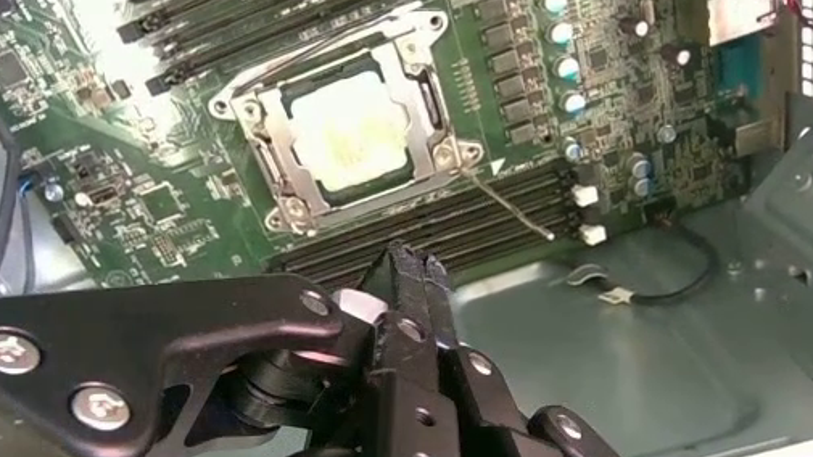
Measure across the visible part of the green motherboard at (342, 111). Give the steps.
True size ≈ 30.9 cm
Edges: (2, 111), (746, 111)
Apparent size = 746 - 2 = 744 px
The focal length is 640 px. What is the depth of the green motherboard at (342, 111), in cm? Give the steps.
Depth = focal length · true size / apparent size = 640 · 30.9 / 744 = 26.6 cm
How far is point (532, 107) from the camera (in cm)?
26.7
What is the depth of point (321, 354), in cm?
10.9
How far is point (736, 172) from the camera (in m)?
0.284
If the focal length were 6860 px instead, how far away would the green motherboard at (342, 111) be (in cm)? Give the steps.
Depth = focal length · true size / apparent size = 6860 · 30.9 / 744 = 284.9 cm
